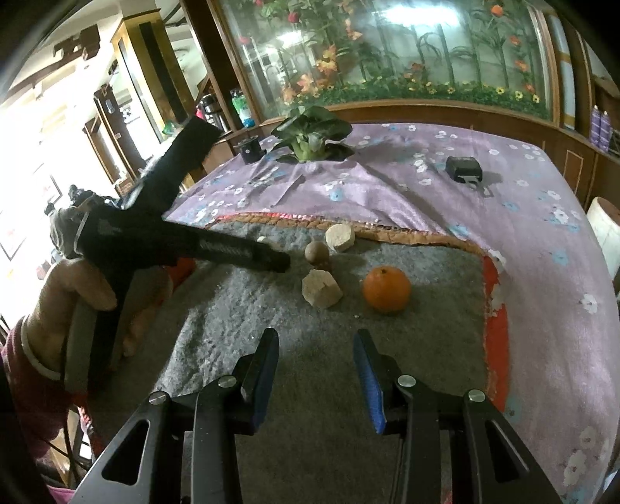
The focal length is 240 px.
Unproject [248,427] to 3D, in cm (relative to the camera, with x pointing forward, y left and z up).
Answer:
(6.1, 2.0, -4.6)

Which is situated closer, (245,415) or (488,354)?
(245,415)

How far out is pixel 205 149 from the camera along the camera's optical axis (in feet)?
0.423

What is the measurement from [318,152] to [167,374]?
0.406 meters

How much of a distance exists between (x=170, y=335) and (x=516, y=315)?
314 mm

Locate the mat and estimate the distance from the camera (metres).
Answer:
(426, 341), 0.145 metres

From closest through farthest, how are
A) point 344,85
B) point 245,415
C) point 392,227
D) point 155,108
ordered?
1. point 245,415
2. point 392,227
3. point 344,85
4. point 155,108

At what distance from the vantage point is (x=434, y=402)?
0.206ft

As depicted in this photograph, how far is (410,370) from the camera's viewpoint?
0.447 ft

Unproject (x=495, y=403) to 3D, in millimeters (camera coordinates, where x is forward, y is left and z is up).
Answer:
(99, -113, -78)

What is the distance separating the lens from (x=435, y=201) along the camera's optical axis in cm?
25.3

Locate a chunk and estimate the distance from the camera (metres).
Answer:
(322, 289), 0.175 metres

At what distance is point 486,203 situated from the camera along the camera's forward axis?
0.746 ft

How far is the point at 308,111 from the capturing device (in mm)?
352

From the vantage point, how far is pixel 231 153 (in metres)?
1.432

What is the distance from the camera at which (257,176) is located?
0.459m

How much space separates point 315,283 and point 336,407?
0.296 ft

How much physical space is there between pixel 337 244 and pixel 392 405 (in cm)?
16.8

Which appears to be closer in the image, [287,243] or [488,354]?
[488,354]
